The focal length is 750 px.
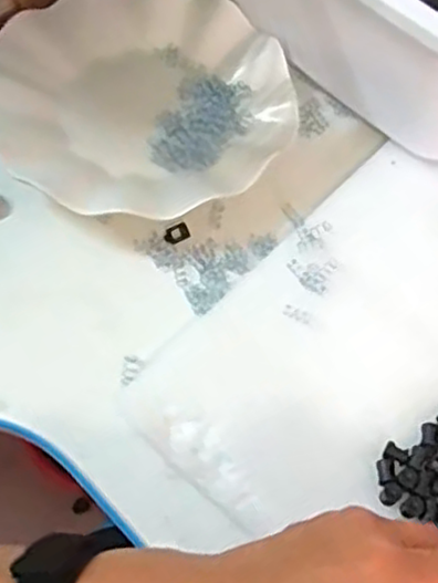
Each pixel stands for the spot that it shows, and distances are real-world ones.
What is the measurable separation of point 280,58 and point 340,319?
0.601ft

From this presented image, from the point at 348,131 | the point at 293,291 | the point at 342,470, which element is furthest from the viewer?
the point at 348,131

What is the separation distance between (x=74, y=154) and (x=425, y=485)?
282 millimetres

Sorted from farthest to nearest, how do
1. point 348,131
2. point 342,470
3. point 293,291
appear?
point 348,131 > point 293,291 > point 342,470

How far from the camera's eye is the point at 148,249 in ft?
1.496

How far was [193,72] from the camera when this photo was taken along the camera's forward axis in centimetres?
50.7

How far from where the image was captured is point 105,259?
452 mm

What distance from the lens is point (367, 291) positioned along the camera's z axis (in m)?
0.434

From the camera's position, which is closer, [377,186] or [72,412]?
[72,412]

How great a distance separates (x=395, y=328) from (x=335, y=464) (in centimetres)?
8.9

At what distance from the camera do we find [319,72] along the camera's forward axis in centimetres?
49.8

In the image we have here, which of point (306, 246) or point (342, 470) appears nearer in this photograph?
point (342, 470)

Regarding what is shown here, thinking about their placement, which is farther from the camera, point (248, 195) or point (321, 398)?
point (248, 195)

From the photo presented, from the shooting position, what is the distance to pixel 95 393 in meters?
0.414

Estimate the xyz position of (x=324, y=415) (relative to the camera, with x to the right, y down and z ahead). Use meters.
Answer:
(0.057, 0.066, 0.397)

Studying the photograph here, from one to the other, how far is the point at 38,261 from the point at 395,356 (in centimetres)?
21.3

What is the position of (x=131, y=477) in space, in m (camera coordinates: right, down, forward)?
(-0.044, 0.096, 0.396)

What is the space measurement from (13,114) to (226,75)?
0.137 metres

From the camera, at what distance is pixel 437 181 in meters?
0.473

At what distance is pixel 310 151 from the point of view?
19.05 inches

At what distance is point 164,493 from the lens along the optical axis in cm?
38.9

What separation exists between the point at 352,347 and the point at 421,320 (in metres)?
0.047

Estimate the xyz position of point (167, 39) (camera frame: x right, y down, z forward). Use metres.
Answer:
(-0.033, -0.168, 0.518)
